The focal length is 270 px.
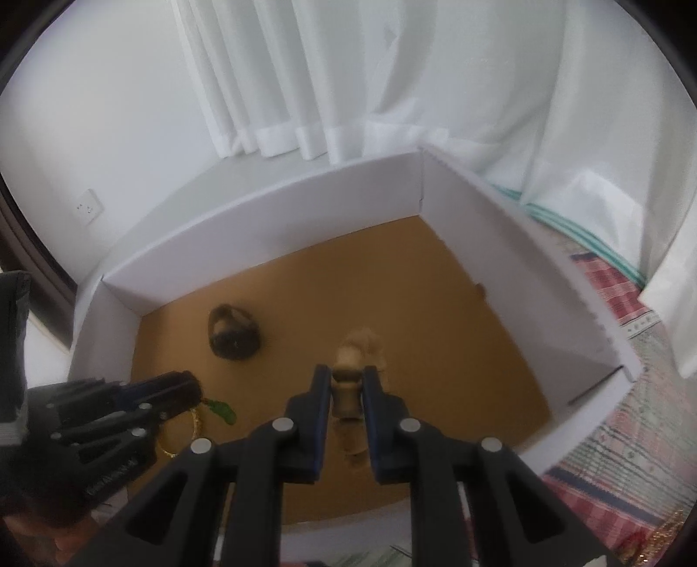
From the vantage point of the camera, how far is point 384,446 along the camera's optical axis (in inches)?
2.82

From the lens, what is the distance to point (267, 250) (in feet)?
1.040

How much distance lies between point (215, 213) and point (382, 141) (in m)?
0.272

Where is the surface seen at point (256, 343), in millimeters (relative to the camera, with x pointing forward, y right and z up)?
(247, -85, -41)

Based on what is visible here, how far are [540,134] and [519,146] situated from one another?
1.74 inches

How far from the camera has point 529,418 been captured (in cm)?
16.2

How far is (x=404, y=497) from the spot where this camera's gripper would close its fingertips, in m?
0.117

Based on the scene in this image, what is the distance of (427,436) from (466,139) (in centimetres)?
36.1

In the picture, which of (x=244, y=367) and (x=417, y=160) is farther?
(x=417, y=160)

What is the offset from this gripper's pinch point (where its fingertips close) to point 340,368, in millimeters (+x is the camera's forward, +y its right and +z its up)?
(-8, -3, 5)

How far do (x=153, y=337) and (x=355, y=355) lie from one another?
31.5cm

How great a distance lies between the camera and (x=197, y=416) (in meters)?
0.217

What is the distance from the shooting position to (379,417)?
84 millimetres

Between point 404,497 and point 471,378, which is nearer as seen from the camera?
point 404,497

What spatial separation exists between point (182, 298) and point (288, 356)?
0.200 m

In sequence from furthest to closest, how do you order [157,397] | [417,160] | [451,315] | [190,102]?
1. [190,102]
2. [417,160]
3. [451,315]
4. [157,397]

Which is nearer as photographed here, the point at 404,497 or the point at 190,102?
the point at 404,497

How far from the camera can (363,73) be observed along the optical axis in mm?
327

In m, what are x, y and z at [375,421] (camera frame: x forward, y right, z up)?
(0.082, 0.011, -0.040)

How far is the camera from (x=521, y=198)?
0.980 ft

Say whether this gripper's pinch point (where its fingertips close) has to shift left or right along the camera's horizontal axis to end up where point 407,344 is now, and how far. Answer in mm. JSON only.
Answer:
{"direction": "right", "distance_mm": 55}

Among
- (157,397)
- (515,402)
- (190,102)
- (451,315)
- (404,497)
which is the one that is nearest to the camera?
(157,397)

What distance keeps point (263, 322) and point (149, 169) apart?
0.704 m

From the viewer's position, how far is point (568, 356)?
13.4 cm

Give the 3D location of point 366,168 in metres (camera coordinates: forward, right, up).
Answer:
(0.265, 0.024, 0.143)

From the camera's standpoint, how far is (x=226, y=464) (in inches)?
2.50

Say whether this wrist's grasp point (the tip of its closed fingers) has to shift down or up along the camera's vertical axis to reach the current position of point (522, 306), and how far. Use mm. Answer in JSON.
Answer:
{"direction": "up", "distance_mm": 32}
